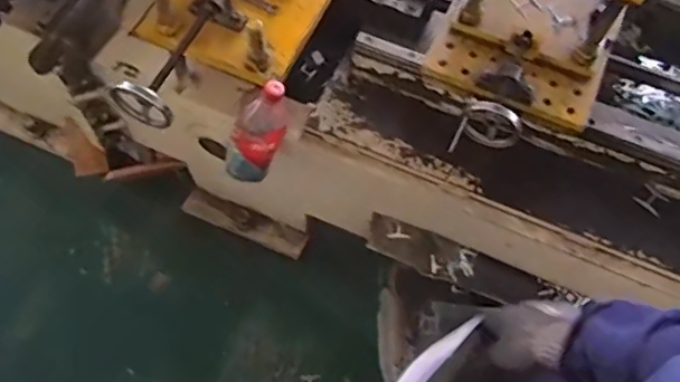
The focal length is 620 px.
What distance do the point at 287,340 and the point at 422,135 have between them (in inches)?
24.68

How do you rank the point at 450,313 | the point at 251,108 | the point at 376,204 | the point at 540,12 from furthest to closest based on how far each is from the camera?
the point at 450,313 → the point at 376,204 → the point at 540,12 → the point at 251,108

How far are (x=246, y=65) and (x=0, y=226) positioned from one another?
0.879 m

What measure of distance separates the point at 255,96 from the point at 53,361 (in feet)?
2.807

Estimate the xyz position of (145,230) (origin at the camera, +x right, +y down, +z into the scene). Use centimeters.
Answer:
(-49.5, 10.1, 158.5)

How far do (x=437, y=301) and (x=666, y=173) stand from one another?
0.568 m

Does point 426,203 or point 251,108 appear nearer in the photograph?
point 251,108

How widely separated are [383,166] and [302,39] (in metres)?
0.262

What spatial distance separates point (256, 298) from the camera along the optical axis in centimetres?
150.2

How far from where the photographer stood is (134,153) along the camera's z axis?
1508 millimetres

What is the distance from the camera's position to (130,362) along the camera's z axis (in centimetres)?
144.4

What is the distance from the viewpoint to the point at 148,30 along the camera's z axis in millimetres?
1060

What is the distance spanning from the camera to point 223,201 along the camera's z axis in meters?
1.550

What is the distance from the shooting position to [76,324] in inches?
57.96

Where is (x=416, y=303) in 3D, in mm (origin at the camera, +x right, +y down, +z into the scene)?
(176, 259, 1432)

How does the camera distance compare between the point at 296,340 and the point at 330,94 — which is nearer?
the point at 330,94

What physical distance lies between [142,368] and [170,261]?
26.1 cm

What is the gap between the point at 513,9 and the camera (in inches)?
42.54

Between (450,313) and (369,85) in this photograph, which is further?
(450,313)

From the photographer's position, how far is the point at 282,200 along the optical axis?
1.457m

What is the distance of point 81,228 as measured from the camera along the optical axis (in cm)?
157.3

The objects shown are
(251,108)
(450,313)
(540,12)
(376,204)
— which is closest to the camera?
(251,108)

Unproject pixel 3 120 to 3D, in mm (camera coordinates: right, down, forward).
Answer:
(-916, -194, 1695)
